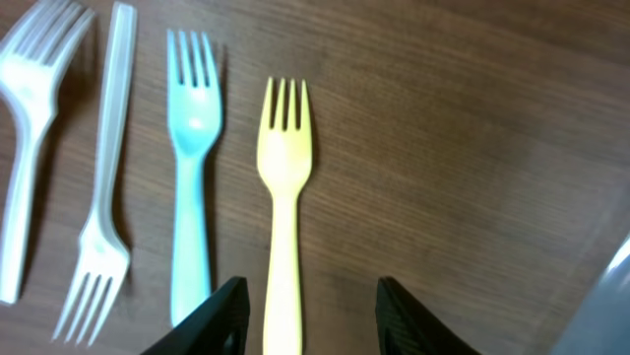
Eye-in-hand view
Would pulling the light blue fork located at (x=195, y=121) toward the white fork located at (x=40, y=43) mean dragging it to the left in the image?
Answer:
yes
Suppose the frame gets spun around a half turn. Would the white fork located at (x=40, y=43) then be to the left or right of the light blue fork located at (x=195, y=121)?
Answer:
right
